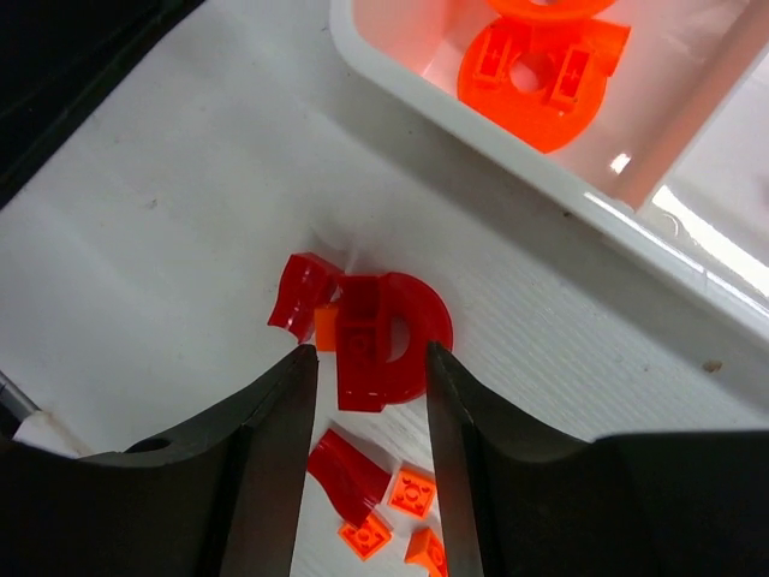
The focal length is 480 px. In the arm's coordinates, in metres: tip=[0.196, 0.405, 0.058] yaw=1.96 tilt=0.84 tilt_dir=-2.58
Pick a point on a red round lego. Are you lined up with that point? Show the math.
Red round lego: at (391, 331)
Where the gripper would land if lowered vertically: (381, 344)
Offset right in the image: about 0.002 m
Offset up in the image: about 0.004 m
Image right, in the arm's axes = (cos(yaw), sin(yaw)) = (cos(1.96), sin(1.96)) = (-0.379, 0.925)
Image up, in the arm's axes = (-sin(yaw), cos(yaw)) = (-0.925, -0.379)
Move = offset right * image right + offset up * image up = 0.002 * (-0.379, 0.925) + 0.004 * (-0.925, -0.379) = (-0.004, 0.000) m
Target = tip + move = (0.196, 0.405) + (-0.004, 0.000) = (0.192, 0.405) m
Length of the move = sqrt((-0.004)^2 + 0.000^2) = 0.004 m
Lined up (within 0.02 m)? 0.004 < 0.02, so yes
